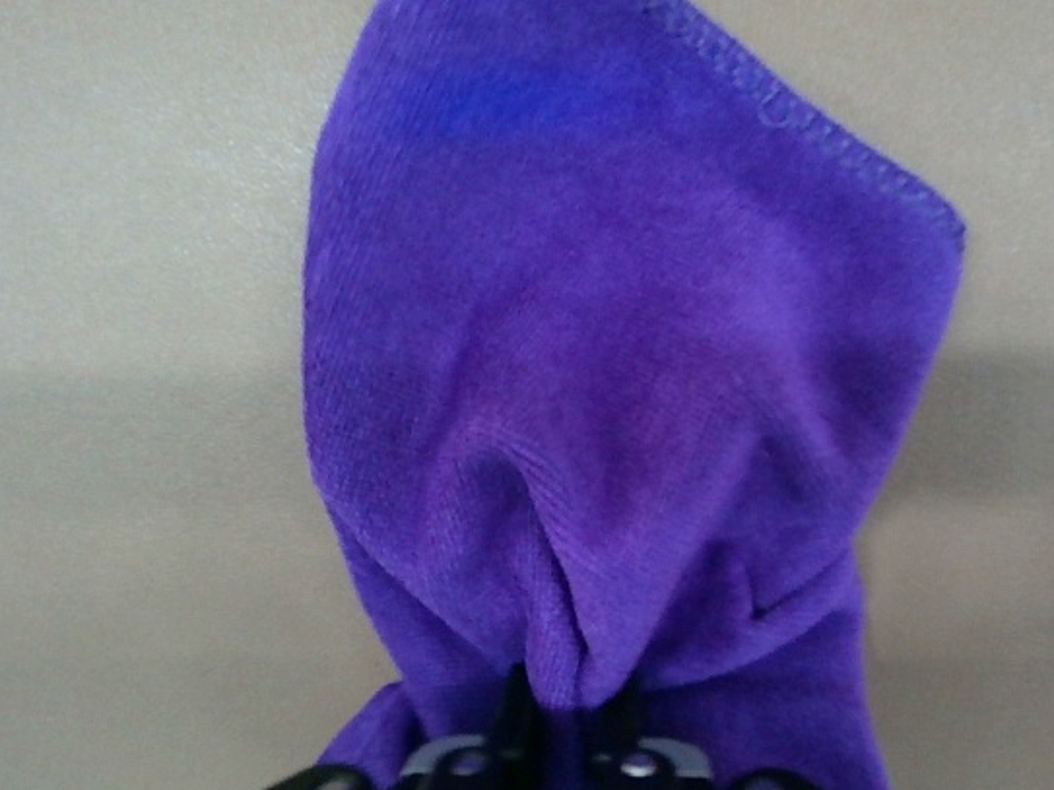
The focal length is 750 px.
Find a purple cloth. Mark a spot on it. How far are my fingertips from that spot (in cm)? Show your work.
Where the fingertips would meet: pixel (576, 711), depth ≈ 16.4 cm
Purple cloth: pixel (627, 307), depth ≈ 13.9 cm
Forward = object depth - fingertip depth = 13.9 - 16.4 = -2.5 cm
Right of the fingertips ≈ 1.1 cm
Down from the fingertips ≈ -8.4 cm
Distance = √(forward² + right² + down²) = √((-2.5)² + 1.1² + (-8.4)²) = 8.8 cm
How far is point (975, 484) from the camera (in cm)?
15.5
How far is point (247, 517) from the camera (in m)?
0.168
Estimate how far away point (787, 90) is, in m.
0.138
